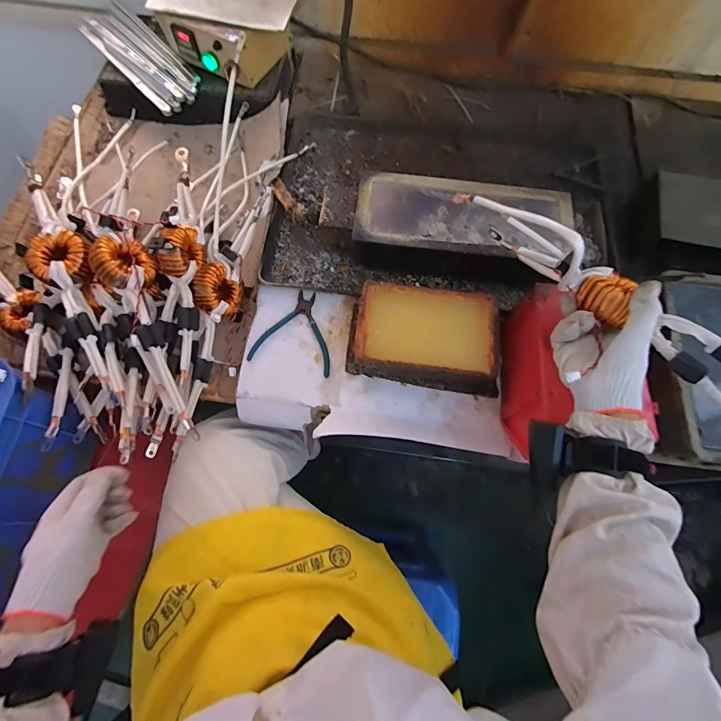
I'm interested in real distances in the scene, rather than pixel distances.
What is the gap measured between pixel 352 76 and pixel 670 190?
0.658m

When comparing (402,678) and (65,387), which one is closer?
(402,678)

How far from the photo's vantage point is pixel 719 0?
72.0 cm

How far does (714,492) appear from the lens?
4.265ft

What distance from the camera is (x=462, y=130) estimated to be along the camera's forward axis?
2.590 ft

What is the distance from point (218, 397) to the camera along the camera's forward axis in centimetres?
60.6

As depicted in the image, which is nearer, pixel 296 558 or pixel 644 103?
pixel 296 558

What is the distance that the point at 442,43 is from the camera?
840 mm

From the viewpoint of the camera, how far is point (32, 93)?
1.080 meters

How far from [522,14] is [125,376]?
98.8cm

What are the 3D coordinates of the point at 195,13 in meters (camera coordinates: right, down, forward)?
(-0.293, -0.618, 0.685)

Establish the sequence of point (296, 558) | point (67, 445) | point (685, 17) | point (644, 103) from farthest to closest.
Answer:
point (644, 103)
point (685, 17)
point (67, 445)
point (296, 558)

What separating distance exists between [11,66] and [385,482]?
1.589 meters

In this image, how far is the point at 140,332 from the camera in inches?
19.82

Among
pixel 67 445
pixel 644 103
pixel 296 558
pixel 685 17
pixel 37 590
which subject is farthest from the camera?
pixel 644 103

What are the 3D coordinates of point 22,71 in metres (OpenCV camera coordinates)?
(-0.905, -0.772, 1.028)

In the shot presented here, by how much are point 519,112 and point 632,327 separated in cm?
66.2

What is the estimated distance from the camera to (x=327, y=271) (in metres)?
0.658

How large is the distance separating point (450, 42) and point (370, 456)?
1161mm

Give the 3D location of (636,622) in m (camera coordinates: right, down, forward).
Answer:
(0.197, 0.187, 0.275)

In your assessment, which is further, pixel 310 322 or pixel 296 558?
pixel 310 322

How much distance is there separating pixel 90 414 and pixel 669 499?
692 millimetres

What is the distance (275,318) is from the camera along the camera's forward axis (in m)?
0.621
